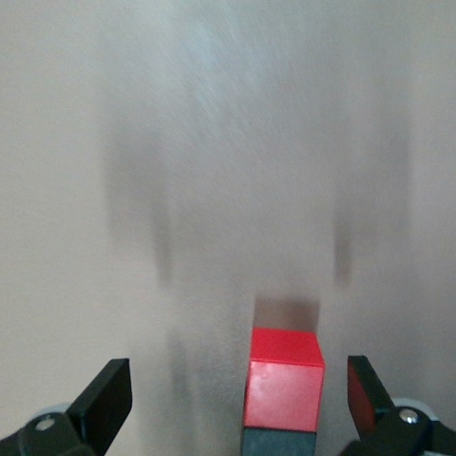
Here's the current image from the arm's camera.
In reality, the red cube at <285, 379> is three centimetres wide.
